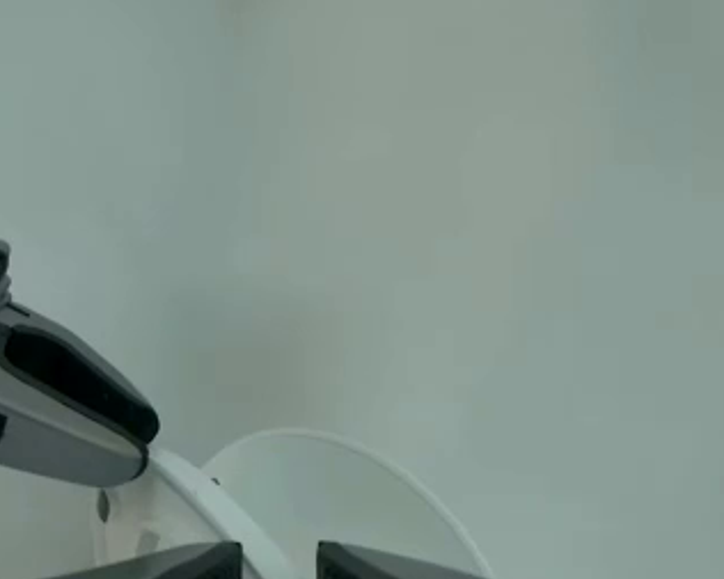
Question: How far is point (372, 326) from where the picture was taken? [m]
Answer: 0.482 m

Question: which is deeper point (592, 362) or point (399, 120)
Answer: point (399, 120)

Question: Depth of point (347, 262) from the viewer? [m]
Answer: 0.511 m

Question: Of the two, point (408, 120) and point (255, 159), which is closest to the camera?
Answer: point (408, 120)

